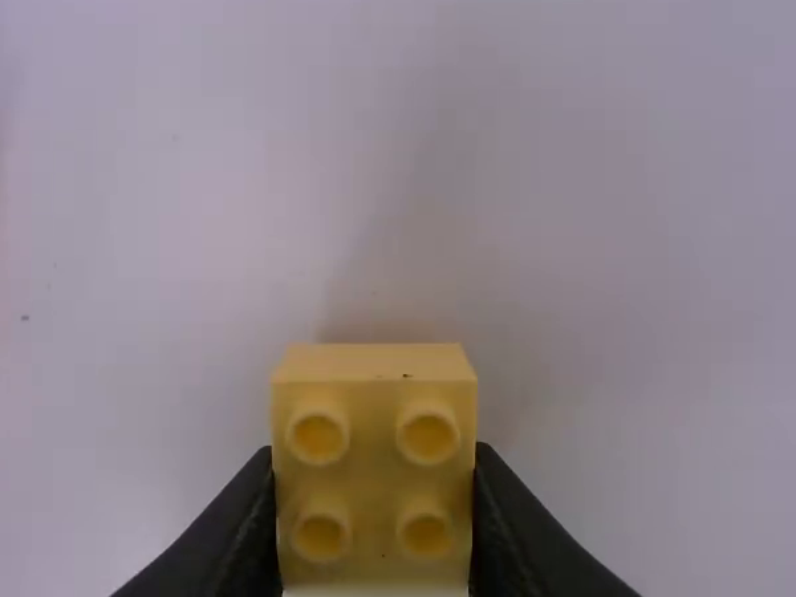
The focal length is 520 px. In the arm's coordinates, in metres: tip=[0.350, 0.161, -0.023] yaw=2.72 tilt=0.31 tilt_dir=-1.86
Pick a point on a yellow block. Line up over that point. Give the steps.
Yellow block: pixel (374, 492)
Going straight down, the gripper lands at: (376, 475)
Offset right in the image ~ 0.000 m
Offset up in the image ~ 0.004 m
Image right, in the arm's axes = (cos(yaw), sin(yaw)) = (cos(2.72), sin(2.72)) = (-0.912, 0.409)
Image up, in the arm's axes = (-sin(yaw), cos(yaw)) = (-0.409, -0.912)
Move = offset right * image right + offset up * image up = 0.000 * (-0.912, 0.409) + 0.004 * (-0.409, -0.912) = (-0.002, -0.004) m
Target = tip + move = (0.350, 0.161) + (-0.002, -0.004) = (0.348, 0.157) m
Distance to move = sqrt((-0.002)**2 + (-0.004)**2) = 0.004 m
Lined up already (within 0.02 m)? 0.004 < 0.02, so yes
